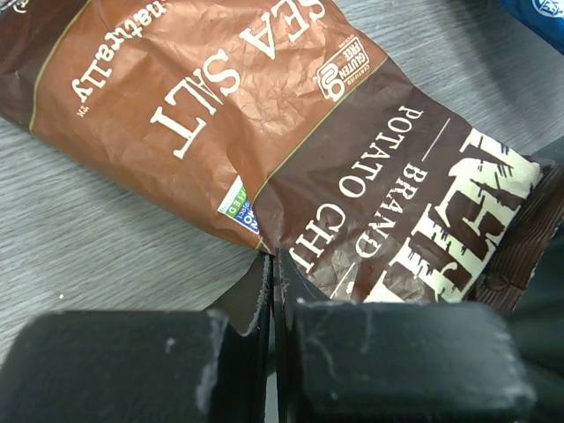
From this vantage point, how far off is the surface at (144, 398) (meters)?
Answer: roughly 0.029 meters
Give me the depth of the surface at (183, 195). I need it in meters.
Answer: roughly 0.144 meters
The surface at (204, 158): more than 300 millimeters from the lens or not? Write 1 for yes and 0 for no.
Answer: 0
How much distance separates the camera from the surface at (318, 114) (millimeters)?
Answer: roughly 178 millimeters
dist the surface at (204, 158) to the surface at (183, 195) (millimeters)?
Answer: roughly 18 millimeters
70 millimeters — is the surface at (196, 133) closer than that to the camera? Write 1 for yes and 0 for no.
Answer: 0
